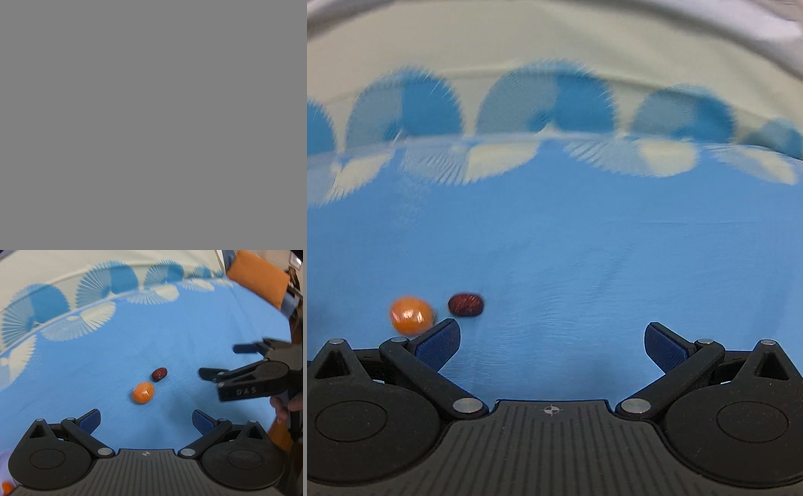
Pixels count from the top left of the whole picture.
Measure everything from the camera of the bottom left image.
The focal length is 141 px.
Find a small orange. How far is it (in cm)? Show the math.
Location: (143, 392)
Edges: (134, 401), (152, 384)
Apparent size = sqrt((152 - 134)^2 + (401 - 384)^2) = 25 px
True size ≈ 4.2 cm
Depth = focal length * true size / apparent size = 141 * 4.2 / 25 = 23.7 cm
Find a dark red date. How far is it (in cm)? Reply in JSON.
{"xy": [159, 374], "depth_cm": 26.2}
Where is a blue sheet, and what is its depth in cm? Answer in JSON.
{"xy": [95, 373], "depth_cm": 28.1}
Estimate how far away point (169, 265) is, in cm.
52.0
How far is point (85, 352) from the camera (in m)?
0.315
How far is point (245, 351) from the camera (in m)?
0.205
